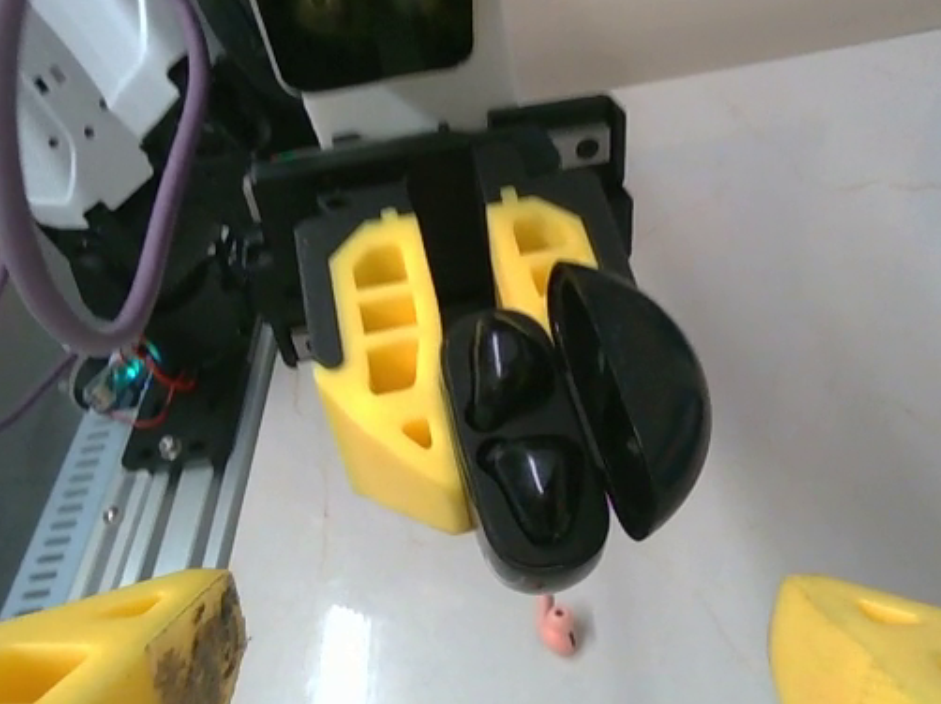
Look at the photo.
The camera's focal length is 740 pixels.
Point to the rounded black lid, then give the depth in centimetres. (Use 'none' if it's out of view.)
<634, 392>, 10.8 centimetres
